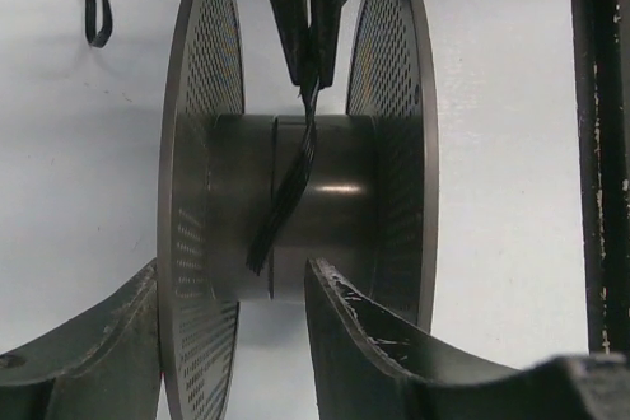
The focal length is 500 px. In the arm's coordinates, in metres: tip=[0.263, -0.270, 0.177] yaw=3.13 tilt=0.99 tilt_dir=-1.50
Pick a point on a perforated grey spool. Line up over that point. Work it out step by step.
Perforated grey spool: at (204, 84)
Where the gripper would land: (249, 267)
Error right in the image ≈ -0.013 m
Error up in the image ≈ 0.062 m
Image right, in the arm's axes = (cos(yaw), sin(yaw)) = (cos(3.13), sin(3.13)) = (-1.000, 0.012)
Image up, in the arm's axes = (-sin(yaw), cos(yaw)) = (-0.012, -1.000)
Move = error right × image right + error up × image up = -0.013 × (-1.000, 0.012) + 0.062 × (-0.012, -1.000) = (0.012, -0.062) m
Goal = tip + move = (0.263, -0.270) + (0.012, -0.062) = (0.275, -0.332) m
Length of the move = √(0.012² + (-0.062)²) = 0.063 m
Lined up before moving (within 0.02 m)? 0.063 ≥ 0.02, so no
